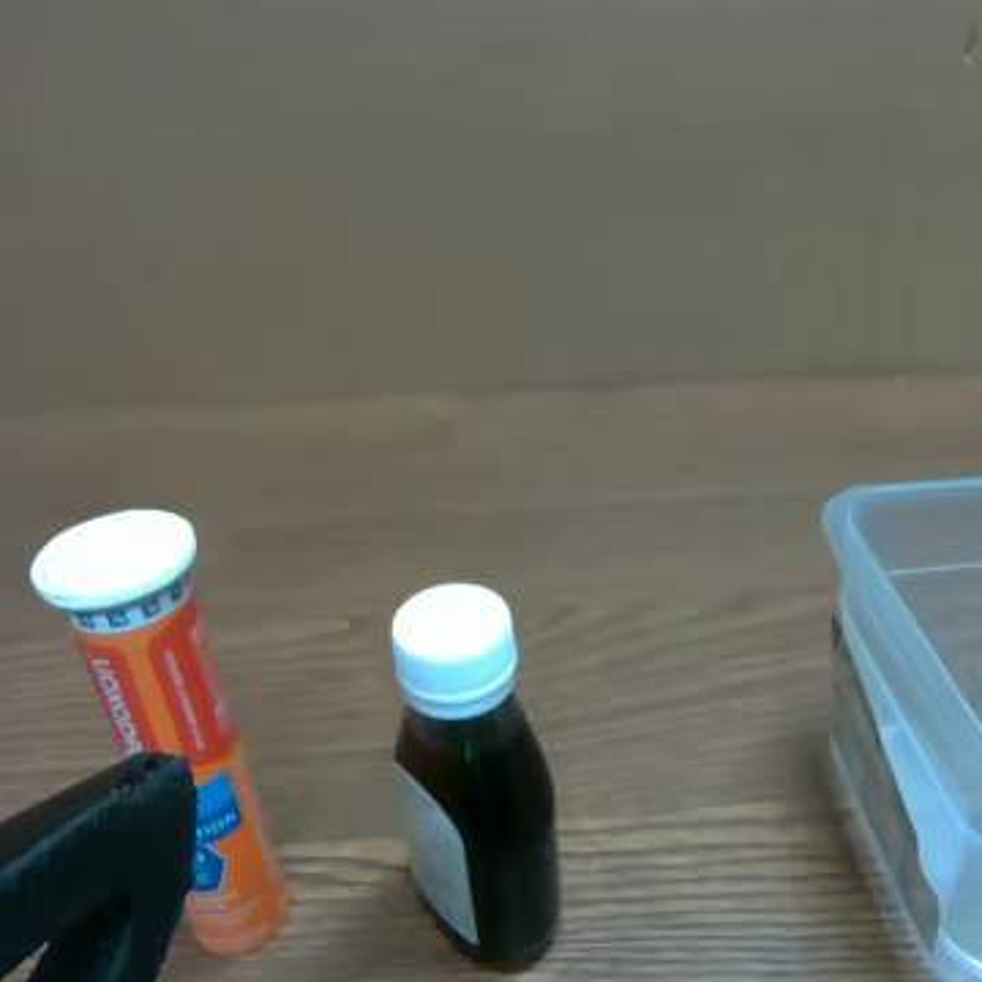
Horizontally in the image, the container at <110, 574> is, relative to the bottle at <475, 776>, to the left.
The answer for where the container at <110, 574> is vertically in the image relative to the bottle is up.
